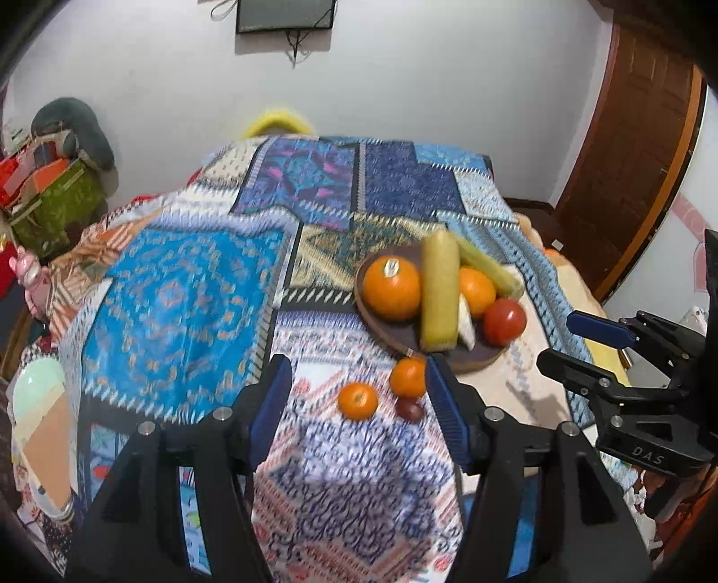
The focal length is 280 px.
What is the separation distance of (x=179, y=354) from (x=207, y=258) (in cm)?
11.7

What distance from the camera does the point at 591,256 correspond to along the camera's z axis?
4.645 feet

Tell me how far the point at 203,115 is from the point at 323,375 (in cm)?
127.3

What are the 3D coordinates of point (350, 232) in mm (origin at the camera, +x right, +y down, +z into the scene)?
(-13, -84, 403)

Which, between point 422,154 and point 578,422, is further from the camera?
point 422,154

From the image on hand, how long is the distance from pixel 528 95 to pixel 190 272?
1864 mm

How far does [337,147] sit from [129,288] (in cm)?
48.2

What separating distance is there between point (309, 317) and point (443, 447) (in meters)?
0.18

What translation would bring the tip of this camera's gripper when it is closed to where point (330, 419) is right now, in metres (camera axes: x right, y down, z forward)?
(-0.024, 0.075, 0.083)

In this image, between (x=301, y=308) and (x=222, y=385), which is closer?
(x=222, y=385)

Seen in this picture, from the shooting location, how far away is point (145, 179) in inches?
39.43

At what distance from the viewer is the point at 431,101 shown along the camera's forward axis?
1.12m

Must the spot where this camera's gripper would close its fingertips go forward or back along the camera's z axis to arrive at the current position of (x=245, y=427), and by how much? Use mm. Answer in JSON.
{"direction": "back", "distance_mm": 63}

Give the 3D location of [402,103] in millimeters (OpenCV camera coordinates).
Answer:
(209, -904, 1111)

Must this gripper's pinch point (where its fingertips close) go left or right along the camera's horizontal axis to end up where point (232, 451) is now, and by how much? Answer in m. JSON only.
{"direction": "left", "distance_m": 0.035}

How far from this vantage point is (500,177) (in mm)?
1584

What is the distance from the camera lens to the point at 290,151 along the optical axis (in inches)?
18.92

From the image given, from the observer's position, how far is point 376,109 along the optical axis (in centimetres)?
111.3

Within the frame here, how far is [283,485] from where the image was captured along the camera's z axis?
165 millimetres

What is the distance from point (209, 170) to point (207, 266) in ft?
0.81

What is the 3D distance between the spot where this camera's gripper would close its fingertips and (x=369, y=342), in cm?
14.3

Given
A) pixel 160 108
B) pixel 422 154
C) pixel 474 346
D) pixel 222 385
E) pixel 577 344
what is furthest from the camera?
pixel 160 108

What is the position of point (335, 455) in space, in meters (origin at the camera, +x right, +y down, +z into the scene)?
(-0.019, 0.133, 0.192)

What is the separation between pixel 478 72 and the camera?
100.5 cm

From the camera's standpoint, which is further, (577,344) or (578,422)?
(577,344)

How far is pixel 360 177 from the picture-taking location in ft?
1.66

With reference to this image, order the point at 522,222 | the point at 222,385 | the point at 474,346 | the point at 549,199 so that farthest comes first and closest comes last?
the point at 549,199 → the point at 522,222 → the point at 474,346 → the point at 222,385
